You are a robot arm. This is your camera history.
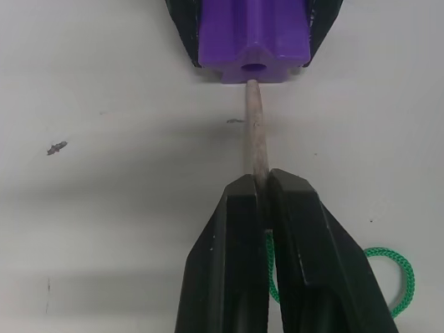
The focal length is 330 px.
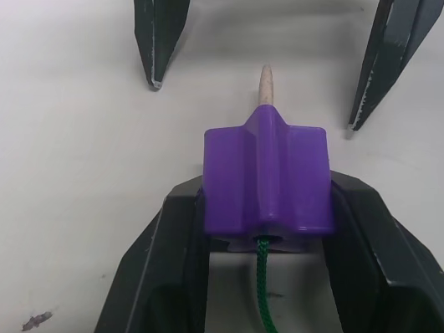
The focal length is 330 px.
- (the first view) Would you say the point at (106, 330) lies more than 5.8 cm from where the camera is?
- yes
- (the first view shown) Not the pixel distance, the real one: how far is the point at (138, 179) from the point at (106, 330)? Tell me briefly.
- 4.9 cm
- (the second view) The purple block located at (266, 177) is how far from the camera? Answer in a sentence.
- I'd say 7.4 cm.
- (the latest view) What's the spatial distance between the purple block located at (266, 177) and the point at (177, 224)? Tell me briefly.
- Around 2.2 cm.
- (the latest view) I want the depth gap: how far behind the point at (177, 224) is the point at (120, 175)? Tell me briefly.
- 3.9 cm farther.
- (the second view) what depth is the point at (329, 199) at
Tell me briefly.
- Depth: 7.8 cm.
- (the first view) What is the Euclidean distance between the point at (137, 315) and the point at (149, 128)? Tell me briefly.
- About 6.1 cm apart.
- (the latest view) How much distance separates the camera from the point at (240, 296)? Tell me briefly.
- Estimated at 8.9 cm.
